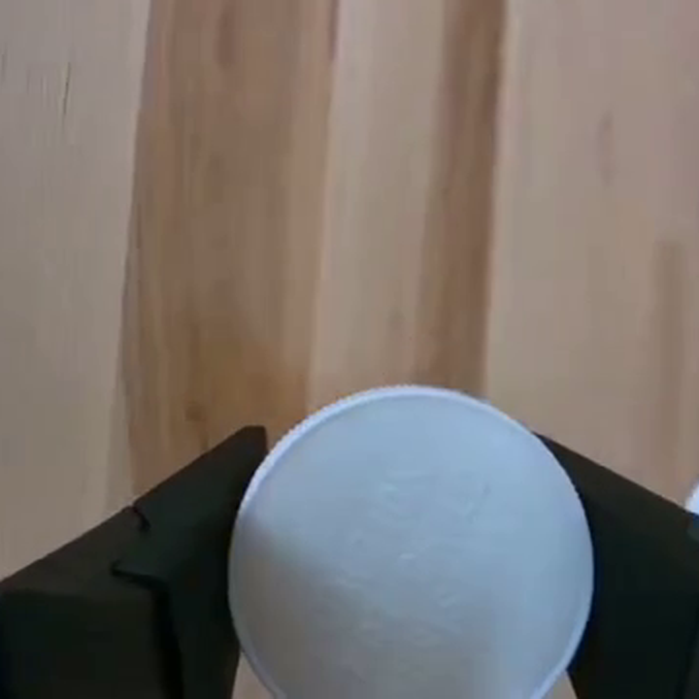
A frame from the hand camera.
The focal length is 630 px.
**Question:** how far to the round white cap @ (410, 569) from the fingertips
Tell me briefly.
**Answer:** 32 mm from the fingertips.

